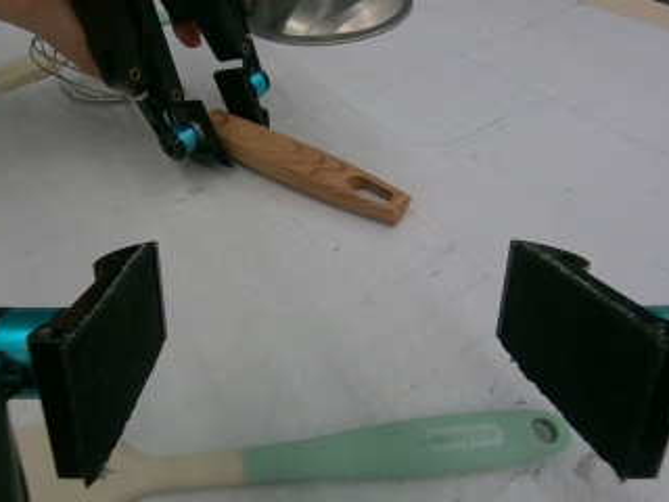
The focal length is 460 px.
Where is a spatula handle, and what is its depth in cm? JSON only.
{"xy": [260, 149], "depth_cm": 23.2}
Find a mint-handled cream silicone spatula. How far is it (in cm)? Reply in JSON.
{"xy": [448, 444], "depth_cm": 14.1}
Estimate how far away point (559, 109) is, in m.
0.26
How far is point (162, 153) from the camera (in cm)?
26.6
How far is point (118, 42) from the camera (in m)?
0.19
